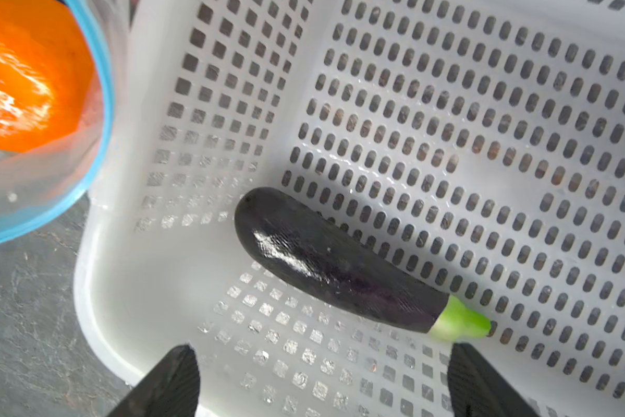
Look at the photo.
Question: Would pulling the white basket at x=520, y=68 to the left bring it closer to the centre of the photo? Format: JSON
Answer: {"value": "yes"}

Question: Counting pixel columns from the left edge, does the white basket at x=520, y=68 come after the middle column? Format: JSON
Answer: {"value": "yes"}

